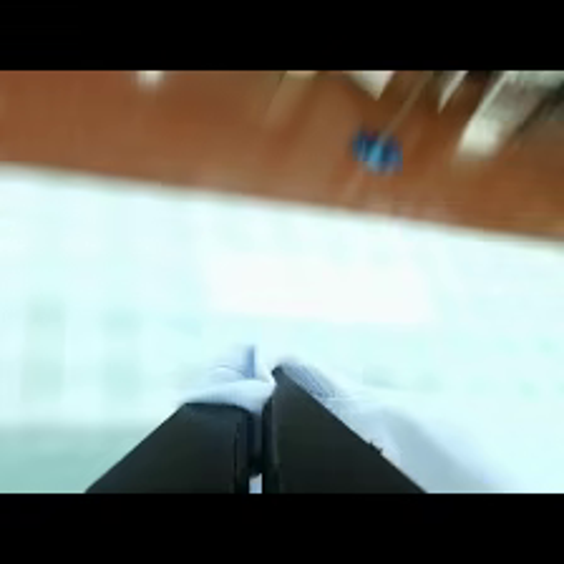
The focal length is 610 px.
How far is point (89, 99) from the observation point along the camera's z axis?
79.3 centimetres

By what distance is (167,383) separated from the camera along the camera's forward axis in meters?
0.601

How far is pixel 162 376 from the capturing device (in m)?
0.604

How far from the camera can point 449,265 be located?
2.810 feet

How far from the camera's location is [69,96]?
2.570ft

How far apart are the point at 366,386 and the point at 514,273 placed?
36.1 cm

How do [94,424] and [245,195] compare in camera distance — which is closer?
[94,424]

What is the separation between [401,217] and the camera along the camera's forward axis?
88.2 centimetres

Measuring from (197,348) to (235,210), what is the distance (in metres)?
0.218

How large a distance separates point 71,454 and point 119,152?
397 millimetres

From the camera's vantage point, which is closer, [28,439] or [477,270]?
[28,439]

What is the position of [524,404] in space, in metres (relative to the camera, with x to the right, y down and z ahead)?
(0.328, 0.141, 0.758)

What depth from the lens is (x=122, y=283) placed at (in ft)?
2.144

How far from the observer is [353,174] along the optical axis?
2.952 ft

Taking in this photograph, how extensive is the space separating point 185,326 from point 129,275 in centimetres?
8.4

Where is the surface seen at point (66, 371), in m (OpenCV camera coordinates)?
(-0.185, 0.075, 0.571)

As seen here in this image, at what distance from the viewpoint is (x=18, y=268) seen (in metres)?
0.619

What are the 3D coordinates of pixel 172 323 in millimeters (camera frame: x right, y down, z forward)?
(-97, 34, 647)

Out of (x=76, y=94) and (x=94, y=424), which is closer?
(x=94, y=424)

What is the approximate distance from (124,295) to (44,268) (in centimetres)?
8.7

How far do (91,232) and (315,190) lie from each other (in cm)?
32.5
